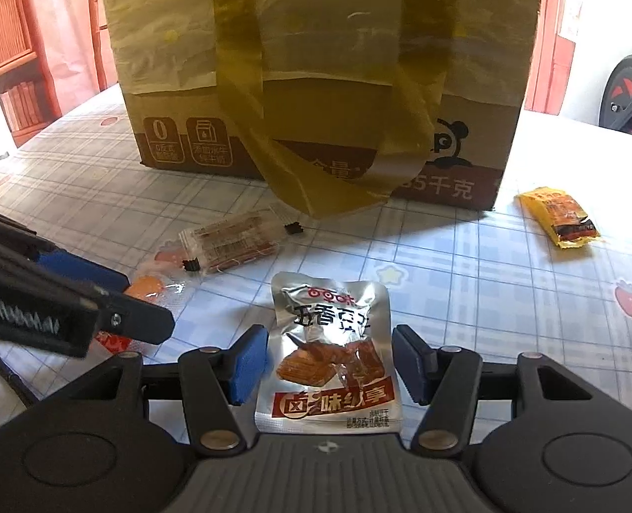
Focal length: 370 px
Where in the image do you see an orange snack, and how far from the camera (in cm)? column 148, row 285, 20.7cm
Report the point-to-point distance between the point at column 589, row 284 and the large taped cardboard box near column 321, row 36. Report lengths in cm. 22.0cm
Where in the image can you see a yellow packet? column 559, row 215
From where the camera stands, is the point at column 313, row 324 or the point at column 251, row 82 closer? the point at column 313, row 324
